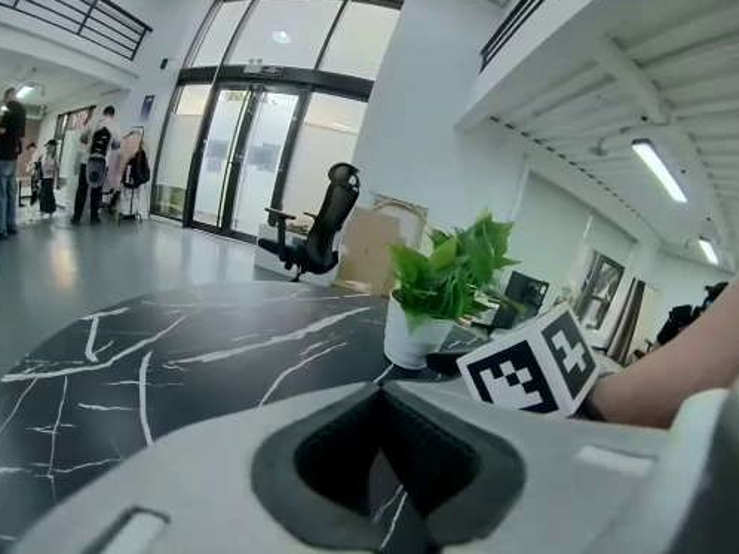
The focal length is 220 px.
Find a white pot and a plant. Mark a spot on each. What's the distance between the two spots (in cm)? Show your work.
White pot: pixel (405, 348), depth: about 32.0 cm
Plant: pixel (442, 284), depth: about 29.5 cm
Gap across the image: about 10.6 cm
Depth gap = 32.0 - 29.5 = 2.5 cm
Straight-line distance = sqrt(gap across the image^2 + depth gap^2) = sqrt(10.6^2 + 2.5^2) = 10.9 cm
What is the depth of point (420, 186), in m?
2.78
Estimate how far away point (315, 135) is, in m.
2.83
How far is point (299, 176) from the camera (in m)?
2.96
